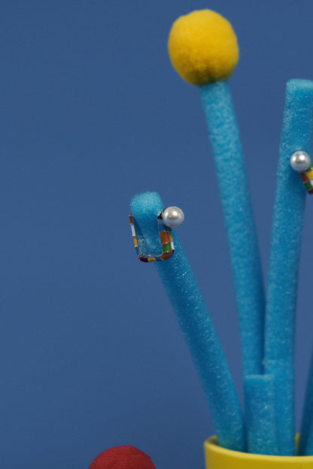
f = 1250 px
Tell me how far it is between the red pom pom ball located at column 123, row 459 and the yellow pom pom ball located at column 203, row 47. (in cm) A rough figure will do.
approx. 21 centimeters
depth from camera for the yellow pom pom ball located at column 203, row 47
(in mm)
approx. 634 millimeters
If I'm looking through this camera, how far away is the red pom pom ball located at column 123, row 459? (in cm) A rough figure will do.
approx. 64 centimeters
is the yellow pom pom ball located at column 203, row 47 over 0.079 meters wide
nope
